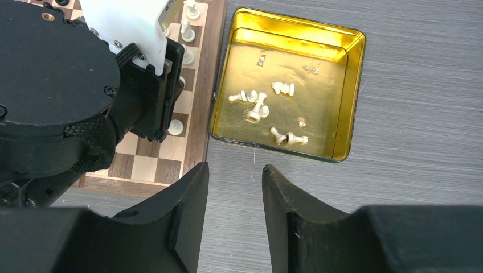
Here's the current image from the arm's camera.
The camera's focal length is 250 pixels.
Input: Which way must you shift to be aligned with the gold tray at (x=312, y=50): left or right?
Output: right
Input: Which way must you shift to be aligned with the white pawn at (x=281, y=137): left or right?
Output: right
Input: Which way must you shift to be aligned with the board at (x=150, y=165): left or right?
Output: left
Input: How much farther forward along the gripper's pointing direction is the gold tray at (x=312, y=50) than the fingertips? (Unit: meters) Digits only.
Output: 0.241
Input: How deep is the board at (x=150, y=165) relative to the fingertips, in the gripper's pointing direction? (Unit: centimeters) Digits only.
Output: 9.3
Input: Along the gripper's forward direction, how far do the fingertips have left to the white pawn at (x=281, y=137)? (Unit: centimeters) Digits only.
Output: 12.8
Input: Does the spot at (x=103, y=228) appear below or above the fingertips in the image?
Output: below
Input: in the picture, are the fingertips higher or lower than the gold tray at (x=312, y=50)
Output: lower
